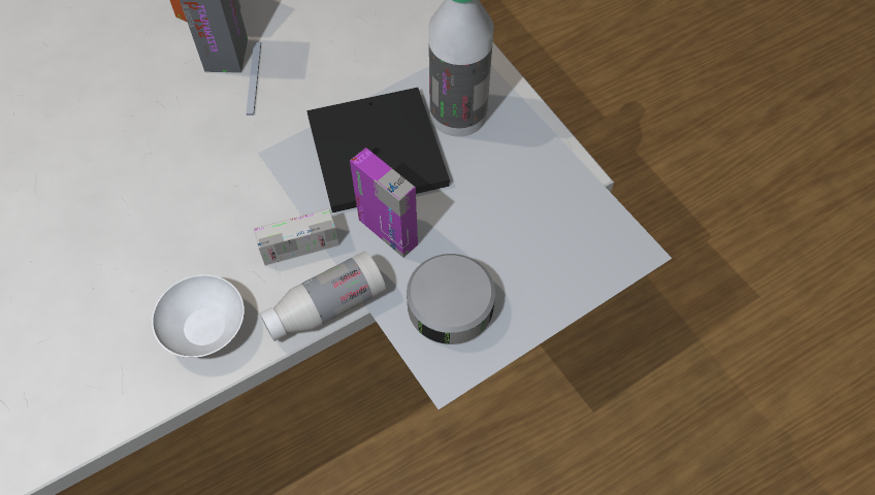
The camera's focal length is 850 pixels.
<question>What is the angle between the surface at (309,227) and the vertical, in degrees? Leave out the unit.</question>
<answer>89</answer>
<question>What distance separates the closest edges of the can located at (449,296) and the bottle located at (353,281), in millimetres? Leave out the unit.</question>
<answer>21</answer>
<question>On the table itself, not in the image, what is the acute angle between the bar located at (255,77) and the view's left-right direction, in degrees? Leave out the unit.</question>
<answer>88</answer>
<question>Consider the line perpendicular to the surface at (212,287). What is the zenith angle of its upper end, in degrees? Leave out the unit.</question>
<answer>51</answer>
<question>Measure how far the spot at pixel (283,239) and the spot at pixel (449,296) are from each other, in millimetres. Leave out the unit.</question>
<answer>174</answer>
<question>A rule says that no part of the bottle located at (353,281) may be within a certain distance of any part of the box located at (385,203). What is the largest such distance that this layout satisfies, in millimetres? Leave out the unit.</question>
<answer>32</answer>
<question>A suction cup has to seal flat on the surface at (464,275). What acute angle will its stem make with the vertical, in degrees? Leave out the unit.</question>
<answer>0</answer>
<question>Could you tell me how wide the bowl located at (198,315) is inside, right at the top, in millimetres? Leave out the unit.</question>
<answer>84</answer>
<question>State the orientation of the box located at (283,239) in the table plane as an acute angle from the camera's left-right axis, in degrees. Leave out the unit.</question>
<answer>18</answer>
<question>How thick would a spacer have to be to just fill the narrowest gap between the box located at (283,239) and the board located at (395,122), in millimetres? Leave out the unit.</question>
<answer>17</answer>
